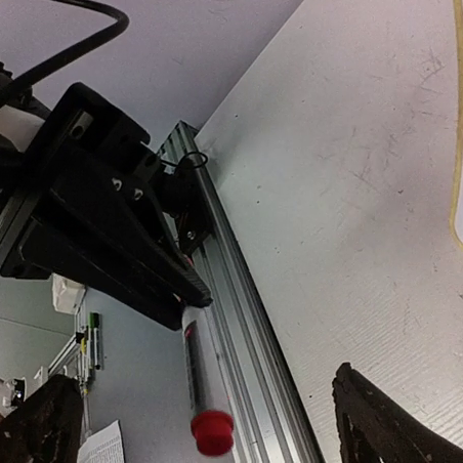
The small red cap at <212, 427>: lateral and vertical shift needed to align the TCP?
Answer:
Adjust 0.0 centimeters right and 0.1 centimeters down.
